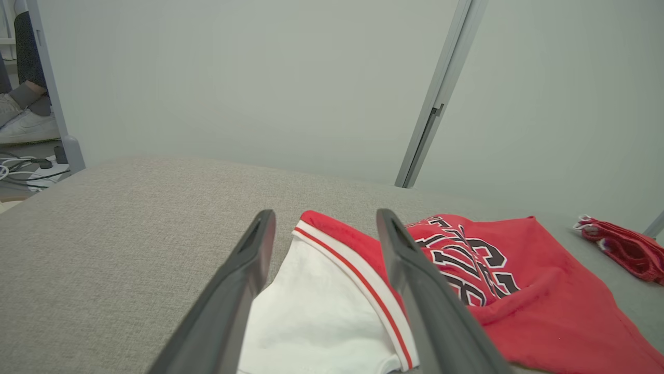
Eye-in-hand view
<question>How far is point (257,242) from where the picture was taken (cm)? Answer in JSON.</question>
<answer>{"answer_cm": 8.6}</answer>
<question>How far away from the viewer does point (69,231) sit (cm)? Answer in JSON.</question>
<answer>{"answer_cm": 24.2}</answer>
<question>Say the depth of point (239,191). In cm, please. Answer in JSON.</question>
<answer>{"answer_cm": 35.6}</answer>
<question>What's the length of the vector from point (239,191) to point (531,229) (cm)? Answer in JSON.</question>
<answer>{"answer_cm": 40.8}</answer>
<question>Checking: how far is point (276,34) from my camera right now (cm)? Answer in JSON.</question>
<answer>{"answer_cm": 60.0}</answer>
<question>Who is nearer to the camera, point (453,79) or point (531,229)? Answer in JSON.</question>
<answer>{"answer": "point (531,229)"}</answer>
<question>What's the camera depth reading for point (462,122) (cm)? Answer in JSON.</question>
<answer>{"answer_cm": 72.3}</answer>
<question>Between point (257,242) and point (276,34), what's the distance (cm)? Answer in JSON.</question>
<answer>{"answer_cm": 64.0}</answer>
